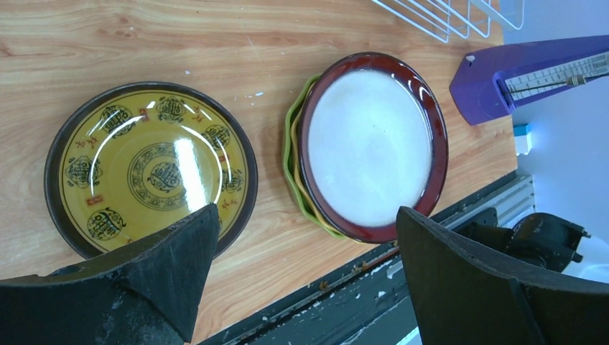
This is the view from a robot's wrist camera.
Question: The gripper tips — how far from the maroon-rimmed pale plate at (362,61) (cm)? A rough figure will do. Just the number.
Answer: 23

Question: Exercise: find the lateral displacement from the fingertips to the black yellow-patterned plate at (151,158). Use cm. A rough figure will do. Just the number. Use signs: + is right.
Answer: -12

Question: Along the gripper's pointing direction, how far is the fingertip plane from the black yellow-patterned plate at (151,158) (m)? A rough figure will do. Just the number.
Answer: 0.08

